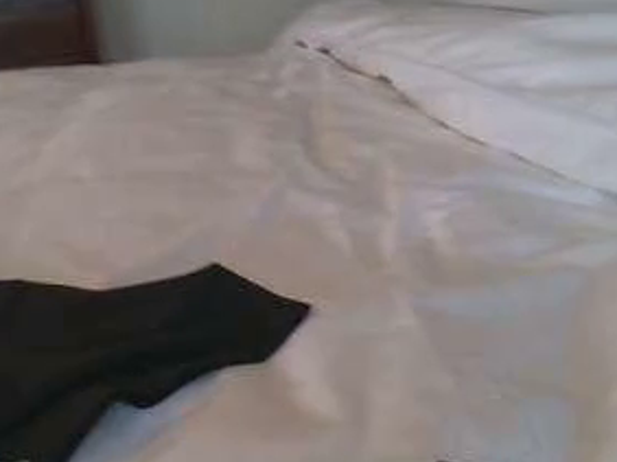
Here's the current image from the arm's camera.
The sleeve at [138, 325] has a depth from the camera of 45 centimeters.
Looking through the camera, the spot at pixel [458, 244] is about 57 centimeters away.
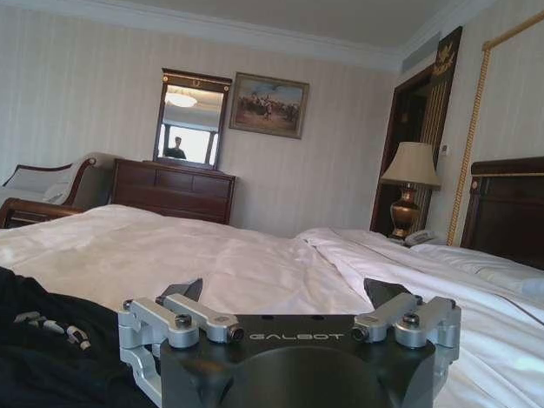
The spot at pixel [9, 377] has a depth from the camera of 35 centimeters.
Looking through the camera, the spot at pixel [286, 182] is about 378 centimeters away.
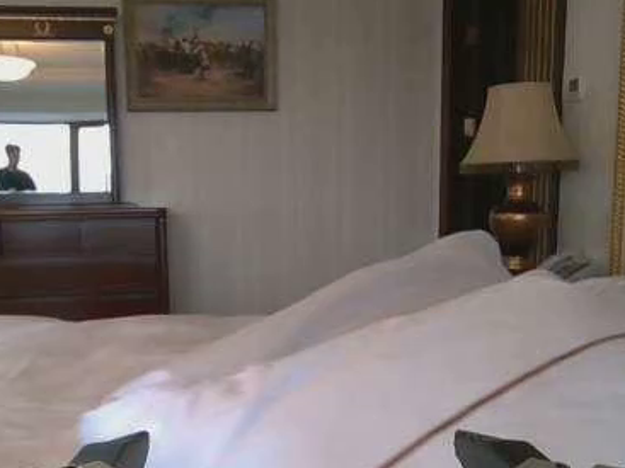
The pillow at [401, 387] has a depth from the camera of 37 centimeters.
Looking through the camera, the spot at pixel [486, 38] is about 373 centimeters away.
